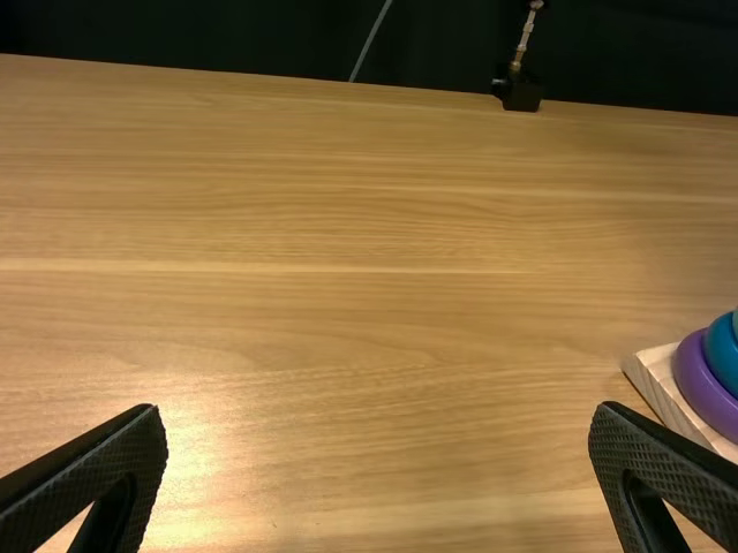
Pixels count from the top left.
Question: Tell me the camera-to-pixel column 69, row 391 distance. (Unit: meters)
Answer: Approximately 0.223 m

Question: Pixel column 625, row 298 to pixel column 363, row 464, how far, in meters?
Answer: Approximately 0.233 m

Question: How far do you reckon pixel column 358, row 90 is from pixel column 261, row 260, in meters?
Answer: Approximately 0.334 m

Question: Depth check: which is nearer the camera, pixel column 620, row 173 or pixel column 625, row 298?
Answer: Pixel column 625, row 298

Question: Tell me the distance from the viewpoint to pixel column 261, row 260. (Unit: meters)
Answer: Approximately 0.309 m

